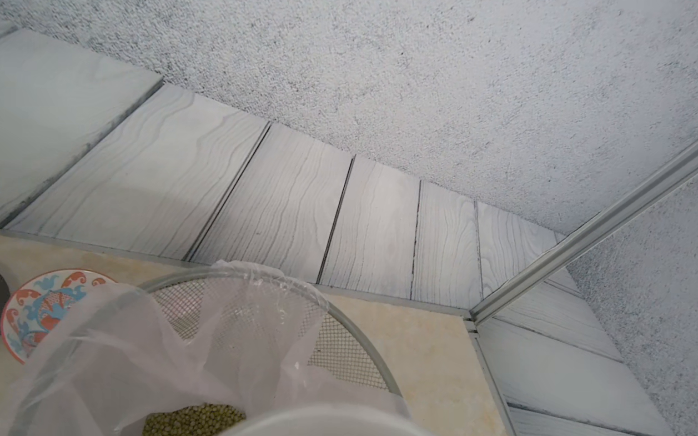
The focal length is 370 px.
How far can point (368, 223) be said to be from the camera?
0.61 meters

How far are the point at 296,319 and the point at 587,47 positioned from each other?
17.84 inches

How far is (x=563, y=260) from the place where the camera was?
0.74m

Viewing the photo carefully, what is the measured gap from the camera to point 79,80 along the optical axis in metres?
0.37

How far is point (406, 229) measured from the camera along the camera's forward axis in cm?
64.1

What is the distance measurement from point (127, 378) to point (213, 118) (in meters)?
0.30

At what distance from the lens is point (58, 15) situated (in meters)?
0.34

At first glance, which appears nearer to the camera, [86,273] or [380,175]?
[86,273]

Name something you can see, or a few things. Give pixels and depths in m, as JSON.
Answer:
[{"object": "mung beans", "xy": [186, 431], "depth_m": 0.339}]

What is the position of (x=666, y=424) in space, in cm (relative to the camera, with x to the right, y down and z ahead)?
(50.0, 30.8, 59.8)

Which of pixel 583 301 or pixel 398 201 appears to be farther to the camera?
pixel 583 301

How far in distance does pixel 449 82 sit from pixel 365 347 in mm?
331

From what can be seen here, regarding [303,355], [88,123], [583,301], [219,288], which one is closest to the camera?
[219,288]

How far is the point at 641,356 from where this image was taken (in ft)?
2.14

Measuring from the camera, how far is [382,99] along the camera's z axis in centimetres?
47.7

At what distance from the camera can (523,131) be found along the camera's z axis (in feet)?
1.82

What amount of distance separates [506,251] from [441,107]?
359mm

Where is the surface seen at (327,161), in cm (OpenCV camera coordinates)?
(-3.1, -6.7, 51.7)
